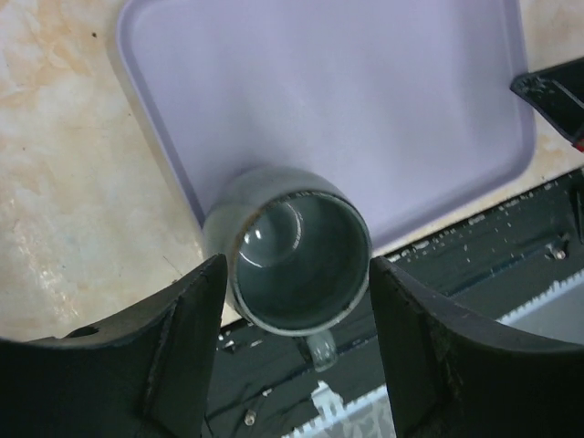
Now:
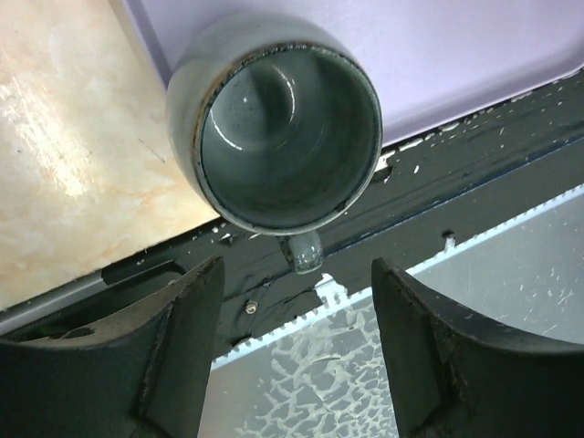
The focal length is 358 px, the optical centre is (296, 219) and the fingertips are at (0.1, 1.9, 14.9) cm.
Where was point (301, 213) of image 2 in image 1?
[314, 314]
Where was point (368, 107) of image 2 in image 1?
[356, 231]
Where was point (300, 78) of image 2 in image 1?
[304, 211]
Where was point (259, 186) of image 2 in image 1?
[275, 295]
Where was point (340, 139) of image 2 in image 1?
[339, 254]
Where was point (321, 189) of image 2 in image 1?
[328, 293]
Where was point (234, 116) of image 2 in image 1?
[252, 241]
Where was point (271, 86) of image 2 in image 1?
[280, 216]
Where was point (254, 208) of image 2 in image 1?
[274, 313]
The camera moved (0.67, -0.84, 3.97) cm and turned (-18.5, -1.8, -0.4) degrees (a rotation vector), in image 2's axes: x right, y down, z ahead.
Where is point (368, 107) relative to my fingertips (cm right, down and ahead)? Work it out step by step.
Same point in image 1: (356, 231)
Lens distortion: small
Without the rotation = (356, 231) rotated by (18.5, 1.8, 0.4) degrees = (371, 113)
Shift in y = 113 − 107 = 6 px, too small to triangulate
Depth ≈ 14.8 cm
Right of the camera = (x − centre x) × depth ÷ focal length = (368 − 296) × 14.8 ÷ 358 = 3.0 cm
Down from the camera = (y − centre y) × depth ÷ focal length = (107 − 219) × 14.8 ÷ 358 = -4.6 cm
From the fingertips = (right, down, depth) − fingertips = (3.0, -4.6, 14.8) − (0.1, 1.9, 14.9) = (2.9, -6.5, -0.1) cm
If I closed now, would that point be between the fingertips? no
